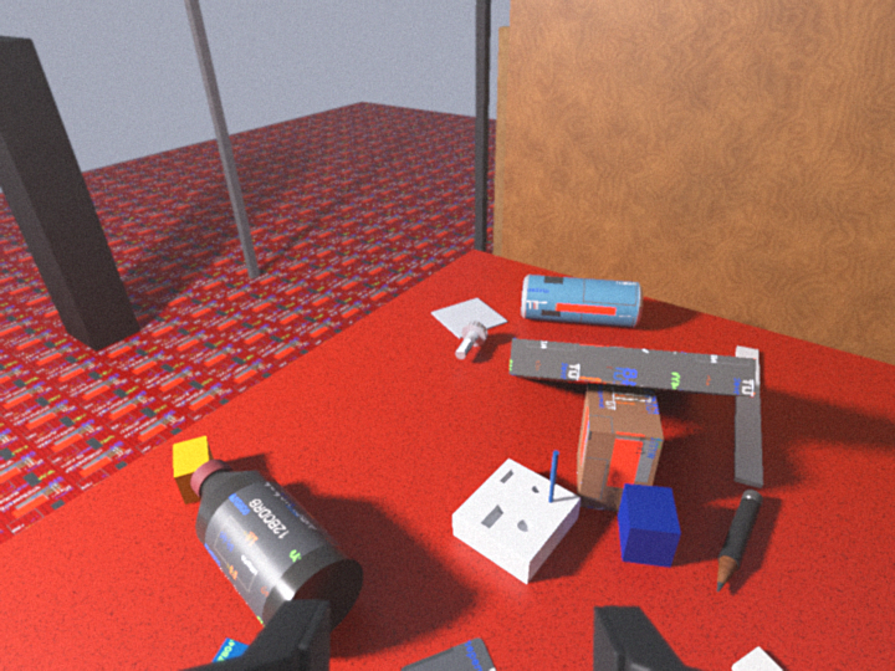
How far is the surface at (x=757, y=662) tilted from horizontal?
0 deg
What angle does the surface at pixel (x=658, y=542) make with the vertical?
0 deg
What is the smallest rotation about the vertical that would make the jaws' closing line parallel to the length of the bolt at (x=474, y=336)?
70 deg
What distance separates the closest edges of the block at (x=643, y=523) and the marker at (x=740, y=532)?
29 mm
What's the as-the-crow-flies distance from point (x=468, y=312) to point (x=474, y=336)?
81 mm
